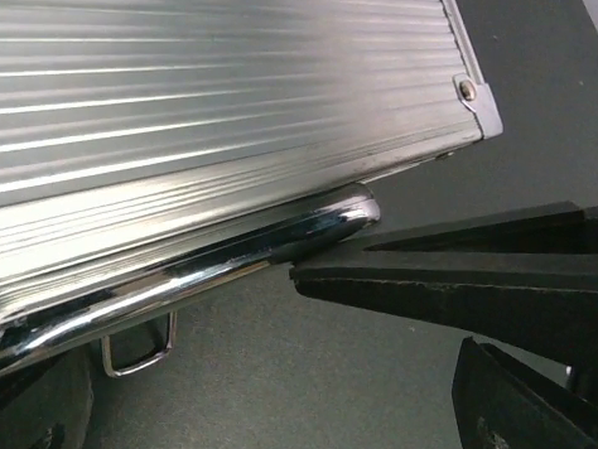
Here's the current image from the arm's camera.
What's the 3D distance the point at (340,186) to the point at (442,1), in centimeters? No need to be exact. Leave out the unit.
8

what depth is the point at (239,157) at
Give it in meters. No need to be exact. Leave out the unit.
0.09

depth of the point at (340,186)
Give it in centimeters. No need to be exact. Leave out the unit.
11

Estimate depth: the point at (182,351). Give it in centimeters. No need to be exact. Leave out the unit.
13

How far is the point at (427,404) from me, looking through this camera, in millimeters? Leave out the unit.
198

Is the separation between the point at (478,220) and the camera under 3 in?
No.

